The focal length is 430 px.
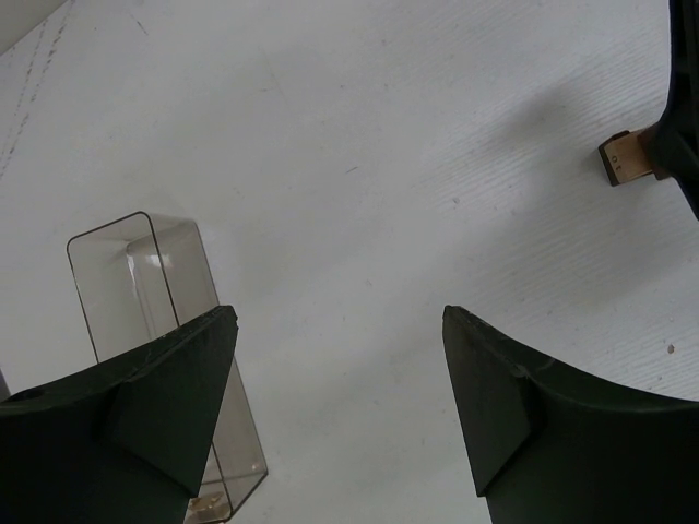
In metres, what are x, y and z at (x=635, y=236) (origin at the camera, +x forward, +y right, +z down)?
(0.284, 0.190, -0.021)

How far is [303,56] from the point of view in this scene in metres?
0.333

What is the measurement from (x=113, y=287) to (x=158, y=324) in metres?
0.048

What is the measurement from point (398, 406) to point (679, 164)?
0.762ft

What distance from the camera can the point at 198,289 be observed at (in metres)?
0.338

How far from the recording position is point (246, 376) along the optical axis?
35.3 cm

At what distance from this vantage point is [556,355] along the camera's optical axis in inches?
11.73

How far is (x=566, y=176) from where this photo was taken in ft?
0.961

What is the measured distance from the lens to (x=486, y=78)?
0.303m

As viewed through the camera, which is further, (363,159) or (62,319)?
(62,319)

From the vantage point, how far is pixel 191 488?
0.110 metres

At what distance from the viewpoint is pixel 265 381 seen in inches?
13.75

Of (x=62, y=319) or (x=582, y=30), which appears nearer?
(x=582, y=30)

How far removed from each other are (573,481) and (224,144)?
34.7 cm

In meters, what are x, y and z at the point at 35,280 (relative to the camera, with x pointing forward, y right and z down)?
(0.403, -0.302, 0.011)

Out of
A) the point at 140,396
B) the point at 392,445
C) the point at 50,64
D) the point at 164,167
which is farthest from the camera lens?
the point at 50,64

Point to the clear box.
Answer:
(131, 273)

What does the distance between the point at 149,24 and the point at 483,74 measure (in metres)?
0.285
